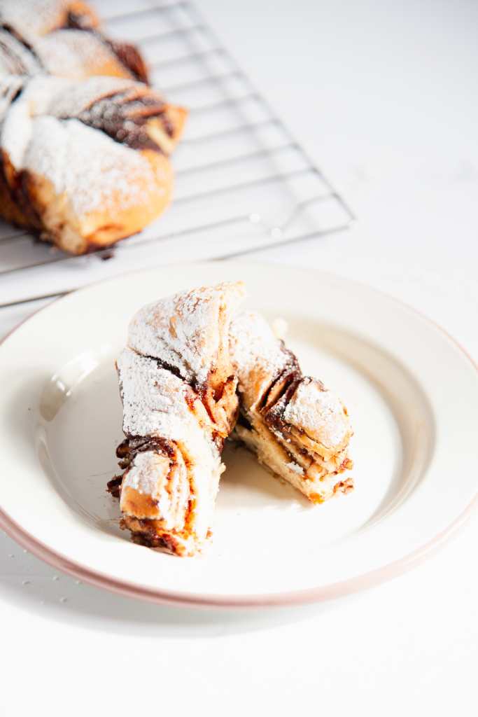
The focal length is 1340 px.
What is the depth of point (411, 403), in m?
0.602
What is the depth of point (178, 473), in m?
0.525
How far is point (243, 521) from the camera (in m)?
0.550
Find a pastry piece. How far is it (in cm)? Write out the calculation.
Position in the image: (177, 416)
Endpoints: (162, 545), (190, 292)
Span in the image = √((190 − 162)² + (545 − 292)²) = 255 px
Real span ≈ 10.5 cm
Distance from the camera = focal length × real span / span in the image = 1340 × 10.5 / 255 = 55.2 cm
